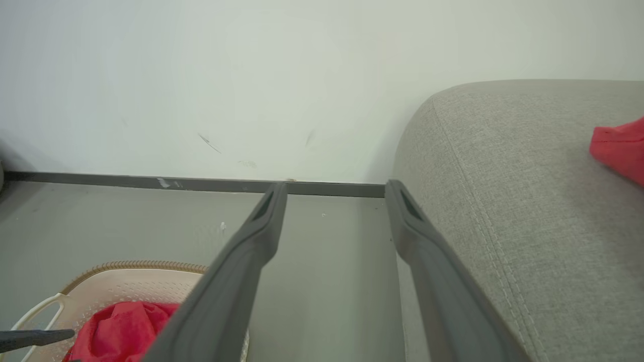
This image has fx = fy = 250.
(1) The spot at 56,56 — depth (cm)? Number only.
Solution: 50.2
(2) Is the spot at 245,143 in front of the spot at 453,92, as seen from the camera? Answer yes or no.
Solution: No
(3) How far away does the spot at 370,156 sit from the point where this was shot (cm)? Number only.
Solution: 57.2
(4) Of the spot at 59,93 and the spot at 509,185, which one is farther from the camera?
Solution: spot at 59,93
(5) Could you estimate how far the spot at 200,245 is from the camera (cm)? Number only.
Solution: 59.6
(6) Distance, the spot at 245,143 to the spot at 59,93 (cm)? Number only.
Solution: 46.0
